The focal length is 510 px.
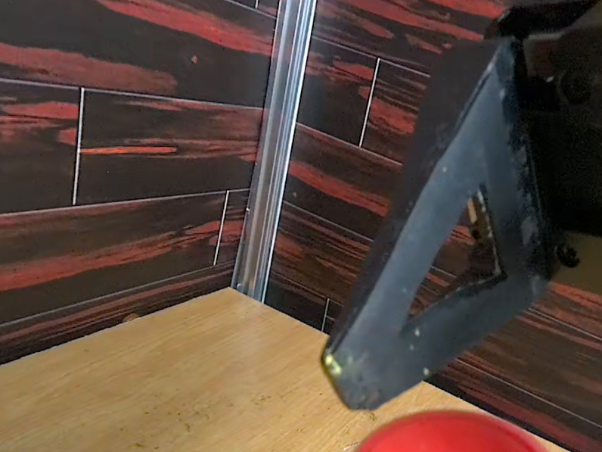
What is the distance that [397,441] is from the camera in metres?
0.076

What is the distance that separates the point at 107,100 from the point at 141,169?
8.2cm

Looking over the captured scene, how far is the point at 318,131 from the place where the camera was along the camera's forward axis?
77.0 cm

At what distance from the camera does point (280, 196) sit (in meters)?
0.818

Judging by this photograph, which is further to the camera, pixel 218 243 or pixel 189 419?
pixel 218 243

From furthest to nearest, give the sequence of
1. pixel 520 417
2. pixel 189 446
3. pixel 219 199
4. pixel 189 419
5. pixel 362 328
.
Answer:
pixel 219 199 → pixel 520 417 → pixel 189 419 → pixel 189 446 → pixel 362 328

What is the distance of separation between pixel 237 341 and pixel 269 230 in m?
0.192

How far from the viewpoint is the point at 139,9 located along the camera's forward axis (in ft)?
1.927

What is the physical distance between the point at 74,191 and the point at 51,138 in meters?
0.056

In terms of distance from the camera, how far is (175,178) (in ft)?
2.277

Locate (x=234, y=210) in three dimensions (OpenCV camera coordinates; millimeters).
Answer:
(-87, -16, 805)

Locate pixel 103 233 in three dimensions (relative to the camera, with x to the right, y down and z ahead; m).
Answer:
(-0.204, 0.014, 0.638)

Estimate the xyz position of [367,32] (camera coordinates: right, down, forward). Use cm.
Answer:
(9.6, -23.5, 71.0)

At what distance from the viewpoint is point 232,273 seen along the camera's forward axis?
852mm

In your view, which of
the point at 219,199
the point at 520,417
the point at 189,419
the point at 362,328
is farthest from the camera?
the point at 219,199

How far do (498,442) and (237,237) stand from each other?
77.0 cm

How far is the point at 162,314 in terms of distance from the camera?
72.8 centimetres

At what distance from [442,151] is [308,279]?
70.8 cm

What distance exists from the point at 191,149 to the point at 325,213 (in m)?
0.195

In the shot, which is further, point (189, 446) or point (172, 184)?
point (172, 184)

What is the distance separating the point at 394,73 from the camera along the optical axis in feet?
2.274

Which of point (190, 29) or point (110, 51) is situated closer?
point (110, 51)

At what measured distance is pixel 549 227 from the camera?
13.1 centimetres
